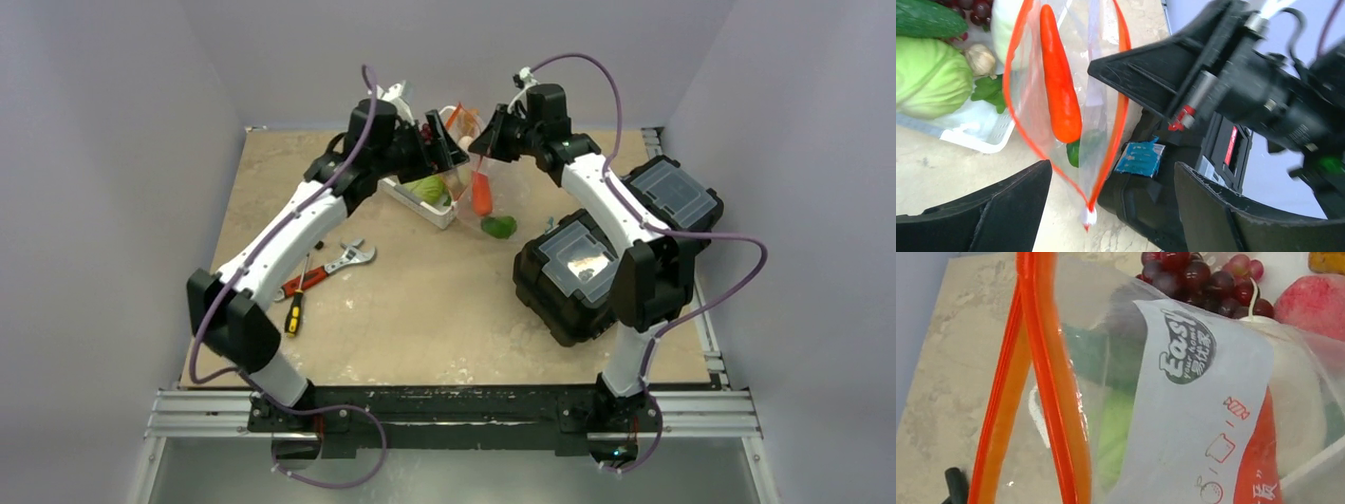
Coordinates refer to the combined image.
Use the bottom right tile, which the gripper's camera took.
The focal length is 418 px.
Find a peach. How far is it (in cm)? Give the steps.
Location: (1329, 302)
Edge pixels: (1321, 335), (1342, 276)
Size in pixels = √((1342 − 1321)² + (335 − 276)²) = 63 px
Actual size ≈ 4.3 cm
Depth = focal length × actual size / size in pixels = 418 × 4.3 / 63 = 28.5 cm
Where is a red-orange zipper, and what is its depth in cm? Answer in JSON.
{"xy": [1051, 388], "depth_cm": 11.8}
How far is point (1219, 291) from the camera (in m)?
0.299
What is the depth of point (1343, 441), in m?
0.268
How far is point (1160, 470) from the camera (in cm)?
17.7
